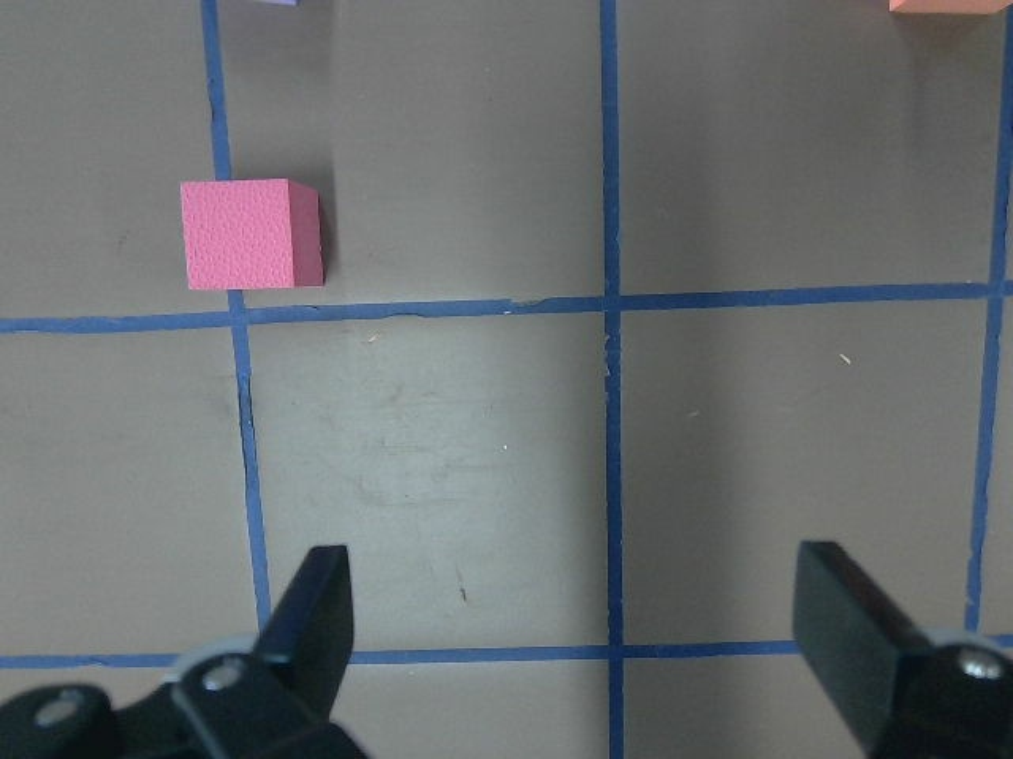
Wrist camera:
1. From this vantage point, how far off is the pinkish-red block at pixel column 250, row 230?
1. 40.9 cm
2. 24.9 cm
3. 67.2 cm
1.
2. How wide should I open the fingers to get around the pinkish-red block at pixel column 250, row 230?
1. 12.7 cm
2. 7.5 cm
2.
